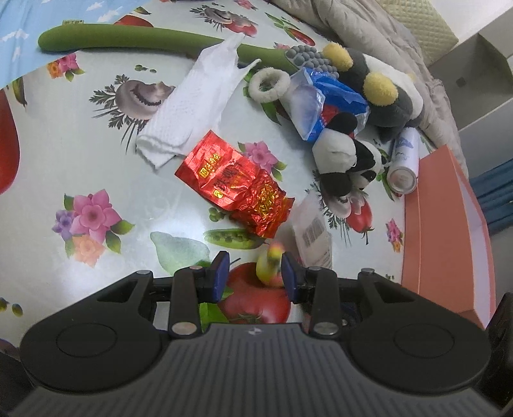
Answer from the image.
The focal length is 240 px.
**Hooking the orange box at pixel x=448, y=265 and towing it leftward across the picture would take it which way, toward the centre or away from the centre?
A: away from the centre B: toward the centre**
B

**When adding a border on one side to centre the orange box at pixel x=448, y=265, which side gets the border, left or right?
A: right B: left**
A

